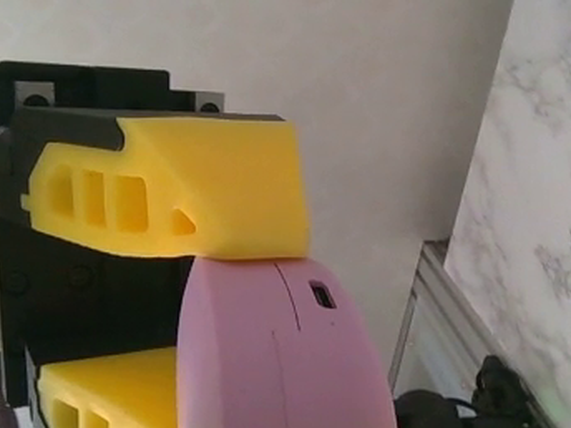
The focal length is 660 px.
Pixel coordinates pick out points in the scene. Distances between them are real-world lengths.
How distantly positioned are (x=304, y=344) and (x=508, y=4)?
0.72m

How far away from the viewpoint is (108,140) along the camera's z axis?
0.12 m

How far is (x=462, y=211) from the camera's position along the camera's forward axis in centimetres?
73.4

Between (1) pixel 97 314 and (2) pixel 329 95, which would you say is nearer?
(1) pixel 97 314

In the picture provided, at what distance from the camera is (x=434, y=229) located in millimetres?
827

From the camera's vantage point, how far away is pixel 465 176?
0.80 meters

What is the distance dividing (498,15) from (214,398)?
0.72m

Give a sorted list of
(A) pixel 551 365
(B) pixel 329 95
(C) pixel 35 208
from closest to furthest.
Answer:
(C) pixel 35 208
(A) pixel 551 365
(B) pixel 329 95

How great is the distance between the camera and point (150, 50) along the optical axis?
0.67 metres

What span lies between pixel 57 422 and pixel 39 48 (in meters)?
0.56

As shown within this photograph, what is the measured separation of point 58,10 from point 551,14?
452mm

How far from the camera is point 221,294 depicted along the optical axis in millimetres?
94

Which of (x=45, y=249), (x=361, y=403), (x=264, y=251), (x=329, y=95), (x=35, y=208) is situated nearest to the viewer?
(x=361, y=403)

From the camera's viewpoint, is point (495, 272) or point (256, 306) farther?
point (495, 272)

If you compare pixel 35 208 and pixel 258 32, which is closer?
pixel 35 208

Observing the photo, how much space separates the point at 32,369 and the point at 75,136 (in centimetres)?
6.2

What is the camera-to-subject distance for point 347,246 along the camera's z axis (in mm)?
810

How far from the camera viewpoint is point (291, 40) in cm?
68.8

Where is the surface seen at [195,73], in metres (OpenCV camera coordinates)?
(-0.090, -0.142, 0.682)

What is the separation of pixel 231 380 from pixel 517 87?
61.3cm

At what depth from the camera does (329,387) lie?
0.282ft

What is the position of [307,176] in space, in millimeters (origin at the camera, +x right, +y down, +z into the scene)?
(27, -43, 758)

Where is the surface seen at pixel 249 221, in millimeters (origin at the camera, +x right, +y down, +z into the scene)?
(-6, 1, 107)
